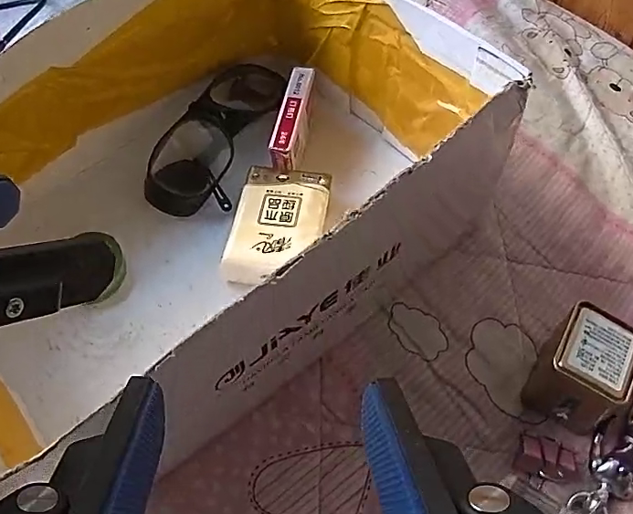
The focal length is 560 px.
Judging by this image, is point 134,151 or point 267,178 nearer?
point 267,178

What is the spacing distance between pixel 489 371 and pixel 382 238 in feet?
0.39

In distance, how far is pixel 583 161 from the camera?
0.38 meters

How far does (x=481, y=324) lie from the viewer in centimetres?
31.7

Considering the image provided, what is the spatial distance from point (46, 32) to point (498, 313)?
0.32 meters

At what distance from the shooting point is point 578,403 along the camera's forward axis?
261mm

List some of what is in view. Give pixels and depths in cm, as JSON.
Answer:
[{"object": "tin", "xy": [591, 363], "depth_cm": 25.4}]

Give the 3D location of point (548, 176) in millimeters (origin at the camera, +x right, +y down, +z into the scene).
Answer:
(166, -56, 375)

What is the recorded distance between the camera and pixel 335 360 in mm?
307

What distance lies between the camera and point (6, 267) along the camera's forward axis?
11.6 cm

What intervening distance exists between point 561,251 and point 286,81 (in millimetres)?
230

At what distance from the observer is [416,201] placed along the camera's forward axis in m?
0.24

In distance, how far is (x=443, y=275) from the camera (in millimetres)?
335

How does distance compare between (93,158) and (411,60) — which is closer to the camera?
(411,60)

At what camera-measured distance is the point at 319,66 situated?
392 millimetres

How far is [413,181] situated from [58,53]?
0.24 meters

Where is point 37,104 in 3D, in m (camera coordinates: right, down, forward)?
(-0.177, -0.098, 0.320)

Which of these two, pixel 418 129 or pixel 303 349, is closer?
pixel 303 349
